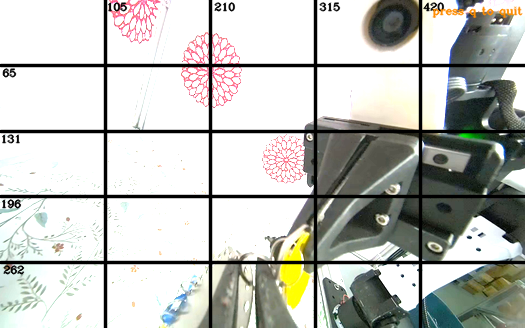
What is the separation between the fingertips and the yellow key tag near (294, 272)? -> Distance from the claw tips to the yellow key tag near (294, 272) is estimated at 2.5 centimeters.
